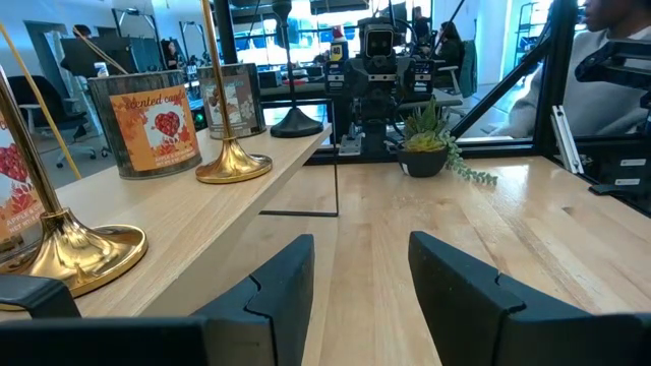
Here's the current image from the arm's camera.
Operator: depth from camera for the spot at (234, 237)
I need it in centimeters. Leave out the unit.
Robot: 20
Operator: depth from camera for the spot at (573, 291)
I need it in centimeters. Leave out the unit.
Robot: 33
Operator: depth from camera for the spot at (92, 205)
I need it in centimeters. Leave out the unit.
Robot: 24
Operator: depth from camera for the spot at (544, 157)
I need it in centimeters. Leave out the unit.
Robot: 71
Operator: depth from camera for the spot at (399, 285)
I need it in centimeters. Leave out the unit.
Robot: 36
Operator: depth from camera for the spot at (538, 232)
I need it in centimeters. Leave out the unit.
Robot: 44
